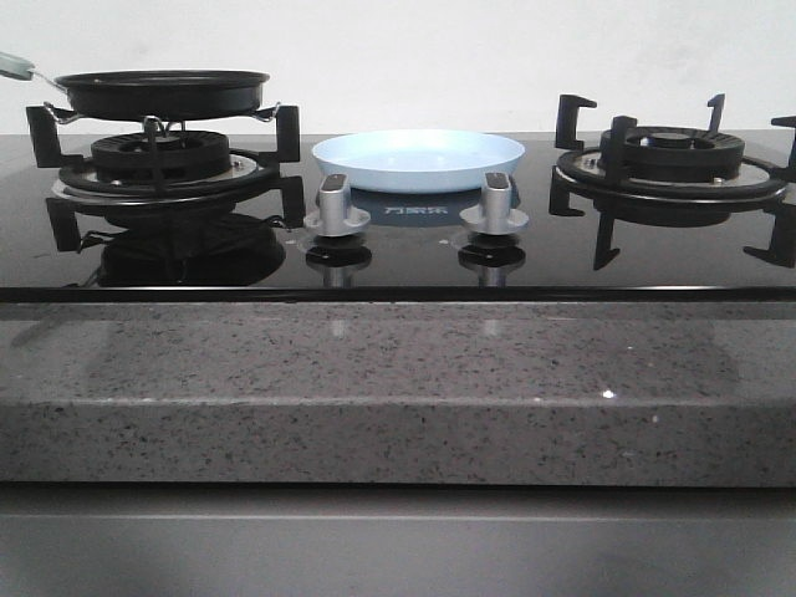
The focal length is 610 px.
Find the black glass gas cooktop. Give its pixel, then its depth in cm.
(414, 248), 84.8 cm
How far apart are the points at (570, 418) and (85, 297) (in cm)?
24.8
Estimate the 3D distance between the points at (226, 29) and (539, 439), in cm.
69.2
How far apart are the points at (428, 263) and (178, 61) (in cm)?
41.2
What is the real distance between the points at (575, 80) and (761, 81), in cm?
23.0
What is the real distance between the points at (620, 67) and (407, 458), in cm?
67.5
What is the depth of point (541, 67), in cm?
75.6
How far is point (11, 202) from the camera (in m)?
0.834
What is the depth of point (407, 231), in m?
0.841
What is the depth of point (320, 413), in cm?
23.7
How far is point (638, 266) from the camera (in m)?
0.850
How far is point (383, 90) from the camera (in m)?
0.769
